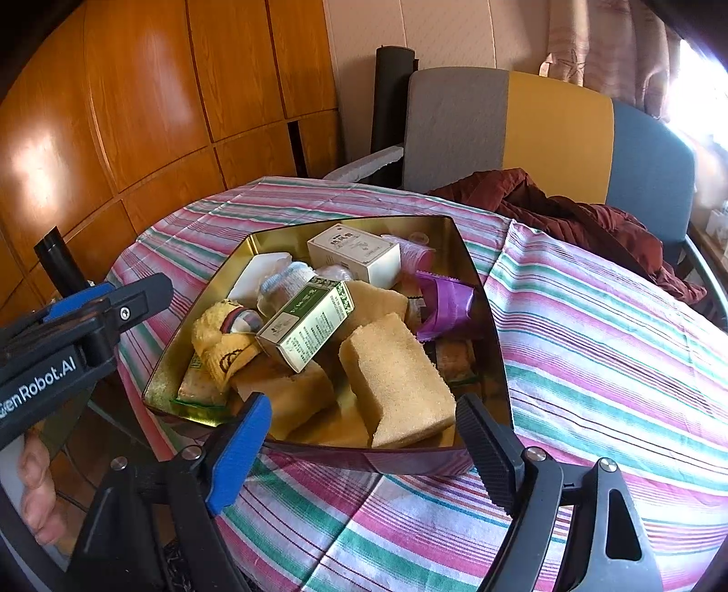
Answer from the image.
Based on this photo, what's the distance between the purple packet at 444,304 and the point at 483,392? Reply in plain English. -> The point at 483,392 lies at a distance from the purple packet at 444,304 of about 0.074 m.
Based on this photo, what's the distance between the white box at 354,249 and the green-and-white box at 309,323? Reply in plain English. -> The green-and-white box at 309,323 lies at a distance from the white box at 354,249 of about 0.124 m.
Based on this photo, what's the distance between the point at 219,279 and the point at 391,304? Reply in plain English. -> The point at 391,304 lies at a distance from the point at 219,279 of about 0.208 m.
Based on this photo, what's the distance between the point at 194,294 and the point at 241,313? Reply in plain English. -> The point at 241,313 lies at a distance from the point at 194,294 of about 0.207 m.
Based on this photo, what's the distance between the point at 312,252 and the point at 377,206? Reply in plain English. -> The point at 377,206 lies at a distance from the point at 312,252 of about 0.222 m.
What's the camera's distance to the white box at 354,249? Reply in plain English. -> The z-distance from the camera to the white box at 354,249 is 0.283 m.
